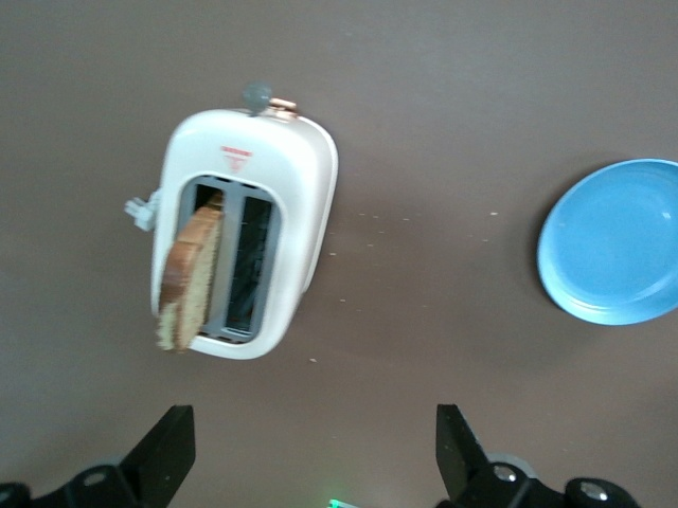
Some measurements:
Prompt: how far ahead of the gripper tips is the toaster at pixel column 249, row 227 along its axis
Answer in inches. Roughly is fine. Digits only.
Response: 8

Prompt: State whether the toaster at pixel column 249, row 227 appears left or right of the gripper.
Response: left

Prompt: Looking at the wrist camera feed, what's the up/down separation between the toaster at pixel column 249, row 227 and the gripper's pointing line? Answer in inches. Roughly is fine. Digits only. Positive means up.
Response: 3

